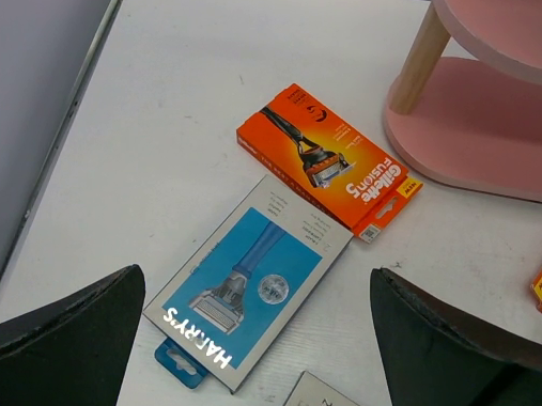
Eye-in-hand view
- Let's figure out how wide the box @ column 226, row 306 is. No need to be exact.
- 4 inches
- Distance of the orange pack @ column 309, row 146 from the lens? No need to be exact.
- 19 inches
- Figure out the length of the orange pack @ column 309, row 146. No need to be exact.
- 8 inches
